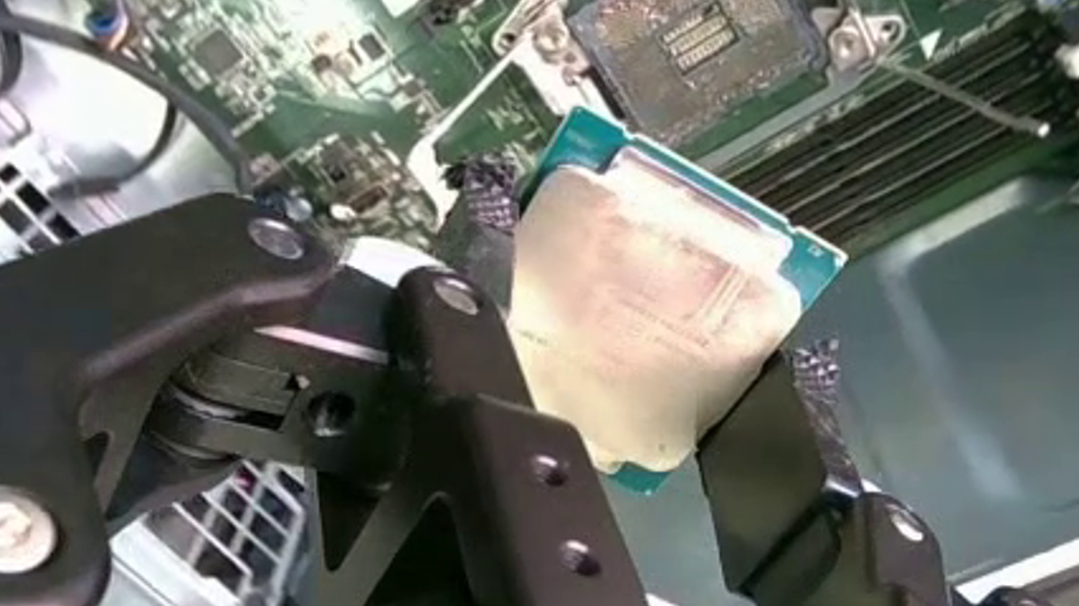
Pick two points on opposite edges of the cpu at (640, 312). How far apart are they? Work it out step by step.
True size ≈ 4.2 cm
Edge pixels: (511, 237), (754, 379)
Apparent size = sqrt((754 - 511)^2 + (379 - 237)^2) = 281 px
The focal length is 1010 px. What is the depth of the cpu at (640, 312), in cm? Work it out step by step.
Depth = focal length * true size / apparent size = 1010 * 4.2 / 281 = 15.1 cm
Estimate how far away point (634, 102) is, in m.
0.298
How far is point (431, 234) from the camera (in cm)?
32.8
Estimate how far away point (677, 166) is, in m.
0.139
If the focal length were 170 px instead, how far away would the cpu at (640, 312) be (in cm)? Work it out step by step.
Depth = focal length * true size / apparent size = 170 * 4.2 / 281 = 2.5 cm
